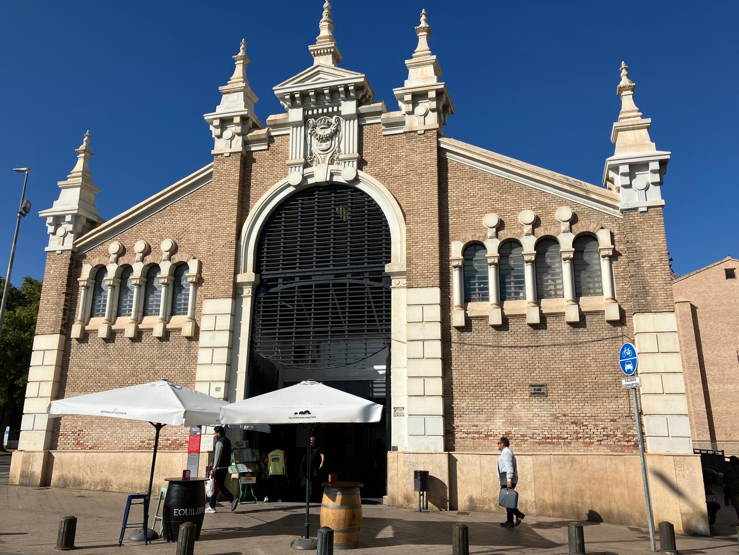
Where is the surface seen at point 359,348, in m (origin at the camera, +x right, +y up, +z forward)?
(-0.27, -1.86, 15.70)

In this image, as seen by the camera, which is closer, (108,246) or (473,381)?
(473,381)

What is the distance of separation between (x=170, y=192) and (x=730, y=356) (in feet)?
105

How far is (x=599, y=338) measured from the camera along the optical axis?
14109mm

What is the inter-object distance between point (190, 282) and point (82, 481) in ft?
20.3

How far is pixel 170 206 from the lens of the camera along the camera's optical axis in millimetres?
18375

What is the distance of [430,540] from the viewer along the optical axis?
1022 cm

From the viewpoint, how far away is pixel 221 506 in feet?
45.6

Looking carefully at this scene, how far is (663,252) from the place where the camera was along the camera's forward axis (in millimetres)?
13945

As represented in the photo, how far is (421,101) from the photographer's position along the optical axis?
1684cm

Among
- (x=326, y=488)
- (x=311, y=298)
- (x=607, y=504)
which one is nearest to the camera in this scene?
(x=326, y=488)

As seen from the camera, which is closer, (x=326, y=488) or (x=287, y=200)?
(x=326, y=488)

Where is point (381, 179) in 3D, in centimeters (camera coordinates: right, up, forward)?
(34, 274, 1669)

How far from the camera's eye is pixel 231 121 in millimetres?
18281

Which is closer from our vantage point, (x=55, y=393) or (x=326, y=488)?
(x=326, y=488)

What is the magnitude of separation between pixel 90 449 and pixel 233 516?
21.6ft

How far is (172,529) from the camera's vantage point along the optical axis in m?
9.73

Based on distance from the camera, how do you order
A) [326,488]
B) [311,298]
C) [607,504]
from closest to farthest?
[326,488], [607,504], [311,298]

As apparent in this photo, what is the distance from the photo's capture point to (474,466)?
1390 cm

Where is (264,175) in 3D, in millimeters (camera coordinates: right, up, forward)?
(-3119, 3022, 17750)

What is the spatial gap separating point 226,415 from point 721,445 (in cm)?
3189

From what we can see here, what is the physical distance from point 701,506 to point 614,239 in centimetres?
619

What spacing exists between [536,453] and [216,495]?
7.28m
